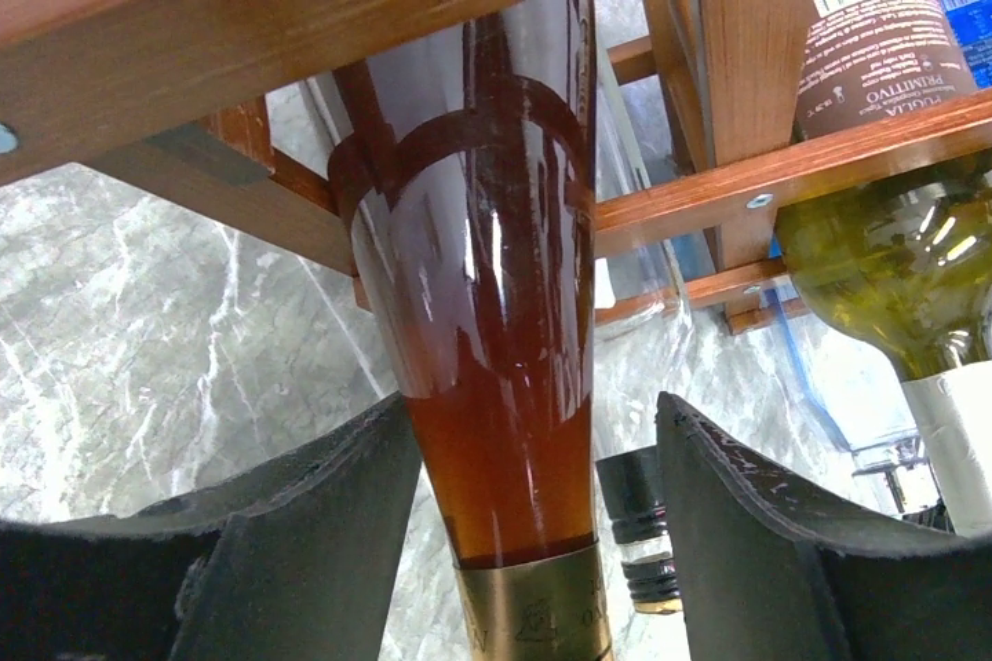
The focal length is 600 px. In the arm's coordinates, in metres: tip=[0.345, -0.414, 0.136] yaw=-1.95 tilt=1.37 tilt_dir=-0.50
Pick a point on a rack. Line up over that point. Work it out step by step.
Rack: pixel (126, 81)
Spot straight below the gripper: (406, 483)
Offset right in the picture ≈ -0.087 m
Offset up in the picture ≈ 0.011 m
Picture right, in the arm's axes = (cos(yaw), sin(yaw)) = (cos(-1.95), sin(-1.95)) = (-0.370, -0.929)
Picture up, in the arm's axes = (-sin(yaw), cos(yaw)) = (0.929, -0.370)
Move = offset right × picture right + offset up × picture up = -0.087 × (-0.370, -0.929) + 0.011 × (0.929, -0.370) = (0.042, 0.077) m
Goal = tip + move = (0.345, -0.414) + (0.042, 0.077) = (0.387, -0.337) m
Distance to move = √(0.042² + 0.077²) = 0.088 m
Already lined up (within 0.02 m)? 0.088 ≥ 0.02, so no
